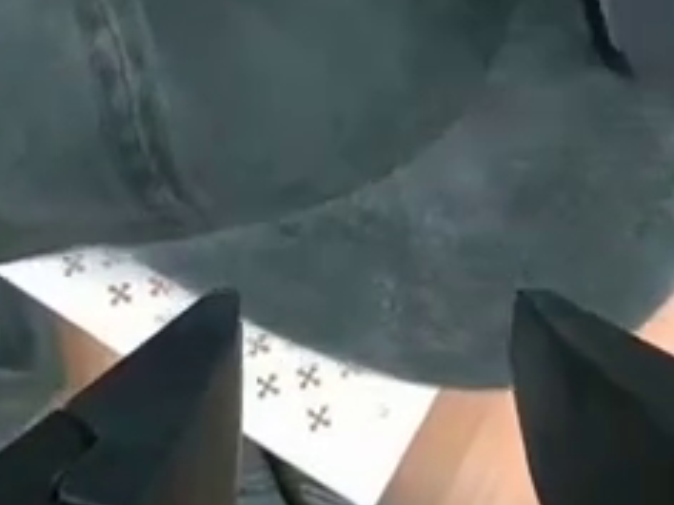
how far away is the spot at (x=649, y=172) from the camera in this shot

234 millimetres

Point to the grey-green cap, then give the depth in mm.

(x=227, y=12), 202 millimetres

